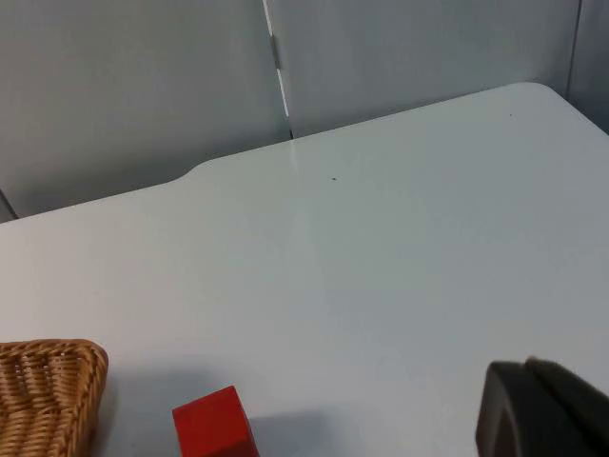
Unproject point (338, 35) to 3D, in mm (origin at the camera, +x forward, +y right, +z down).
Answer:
(767, 46, -276)

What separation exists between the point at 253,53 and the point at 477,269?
1.360ft

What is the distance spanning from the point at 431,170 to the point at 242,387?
0.35 metres

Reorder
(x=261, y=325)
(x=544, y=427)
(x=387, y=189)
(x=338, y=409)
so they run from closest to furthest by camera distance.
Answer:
(x=544, y=427), (x=338, y=409), (x=261, y=325), (x=387, y=189)

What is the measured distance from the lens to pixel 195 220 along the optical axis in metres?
0.70

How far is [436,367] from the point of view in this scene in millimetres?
484

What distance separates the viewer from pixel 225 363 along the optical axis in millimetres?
525

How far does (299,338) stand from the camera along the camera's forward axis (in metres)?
0.53

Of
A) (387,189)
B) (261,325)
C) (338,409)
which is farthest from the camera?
(387,189)

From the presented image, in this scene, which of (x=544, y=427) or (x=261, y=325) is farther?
(x=261, y=325)

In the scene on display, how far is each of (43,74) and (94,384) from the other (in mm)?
456

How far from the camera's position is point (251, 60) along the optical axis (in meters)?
0.77

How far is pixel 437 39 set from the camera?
0.79m

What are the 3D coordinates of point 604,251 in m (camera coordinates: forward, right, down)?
(0.551, 0.283, 0.006)

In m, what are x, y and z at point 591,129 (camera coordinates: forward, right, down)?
(0.708, 0.348, -0.140)

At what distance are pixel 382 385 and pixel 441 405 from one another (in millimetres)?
50

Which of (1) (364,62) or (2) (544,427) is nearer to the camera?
(2) (544,427)

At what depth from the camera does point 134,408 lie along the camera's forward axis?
1.657 ft

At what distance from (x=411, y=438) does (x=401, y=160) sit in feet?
1.26

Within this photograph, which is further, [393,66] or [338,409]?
[393,66]

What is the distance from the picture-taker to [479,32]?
0.79 meters

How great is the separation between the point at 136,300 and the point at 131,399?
0.13 meters

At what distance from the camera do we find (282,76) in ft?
2.60
